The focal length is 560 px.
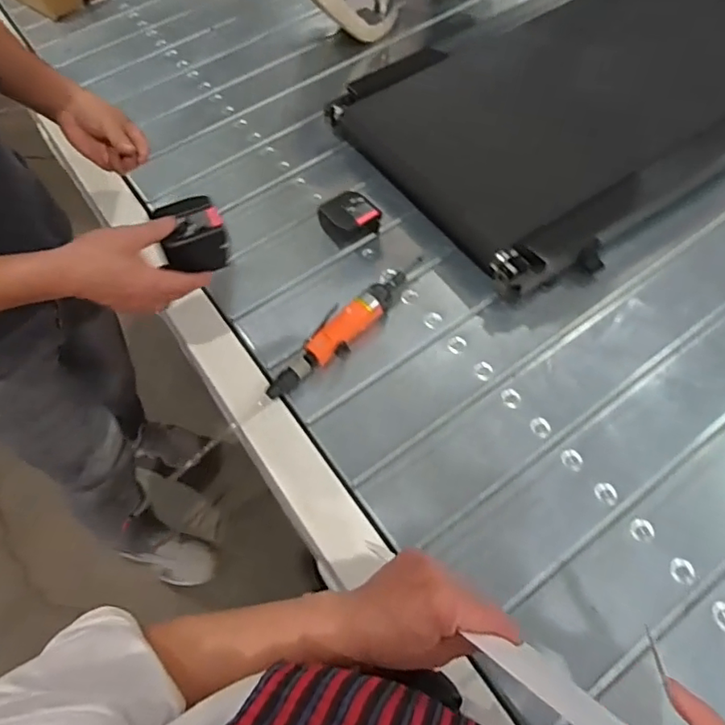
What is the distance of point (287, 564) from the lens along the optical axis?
1.335 meters

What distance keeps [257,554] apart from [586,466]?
0.907 m

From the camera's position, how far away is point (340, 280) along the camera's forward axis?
833mm

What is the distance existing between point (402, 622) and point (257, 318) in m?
0.521

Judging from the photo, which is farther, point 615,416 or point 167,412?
point 167,412

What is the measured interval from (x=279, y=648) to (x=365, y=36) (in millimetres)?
1153

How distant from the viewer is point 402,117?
894 millimetres

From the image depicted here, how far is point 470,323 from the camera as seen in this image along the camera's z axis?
2.547ft

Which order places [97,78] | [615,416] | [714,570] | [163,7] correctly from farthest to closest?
[163,7], [97,78], [615,416], [714,570]

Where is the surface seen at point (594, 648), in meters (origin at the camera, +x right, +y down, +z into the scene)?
(0.230, 0.283, 0.582)

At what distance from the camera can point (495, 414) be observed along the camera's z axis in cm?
71.1

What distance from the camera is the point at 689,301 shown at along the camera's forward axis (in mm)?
788

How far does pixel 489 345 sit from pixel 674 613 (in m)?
0.351

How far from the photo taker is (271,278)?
2.745ft

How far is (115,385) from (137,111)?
1.819ft

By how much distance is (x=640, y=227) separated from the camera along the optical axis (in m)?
0.852

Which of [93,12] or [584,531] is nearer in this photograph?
[584,531]

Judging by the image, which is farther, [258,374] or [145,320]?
[145,320]

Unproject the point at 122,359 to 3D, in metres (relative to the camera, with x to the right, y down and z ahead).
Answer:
(-0.504, -0.007, 1.155)

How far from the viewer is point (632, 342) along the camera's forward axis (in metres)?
0.758

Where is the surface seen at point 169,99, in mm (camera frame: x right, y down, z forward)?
(-381, -519, 1062)

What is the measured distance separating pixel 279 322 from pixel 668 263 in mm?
572

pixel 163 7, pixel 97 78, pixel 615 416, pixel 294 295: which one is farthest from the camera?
pixel 163 7
